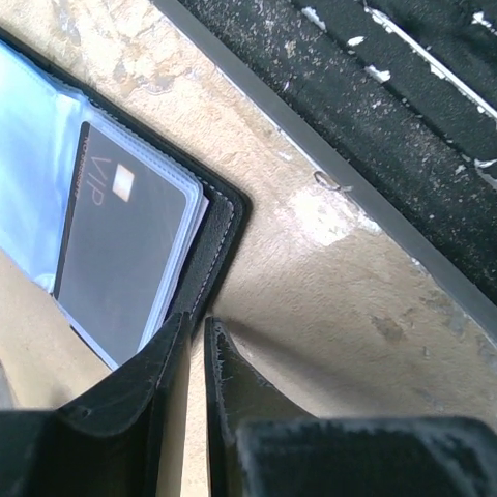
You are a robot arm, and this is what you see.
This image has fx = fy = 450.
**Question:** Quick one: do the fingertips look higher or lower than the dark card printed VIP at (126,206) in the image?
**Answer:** Lower

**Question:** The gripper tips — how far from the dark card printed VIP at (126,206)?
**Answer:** Approximately 1.9 inches

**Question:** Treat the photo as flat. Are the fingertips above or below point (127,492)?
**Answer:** Above

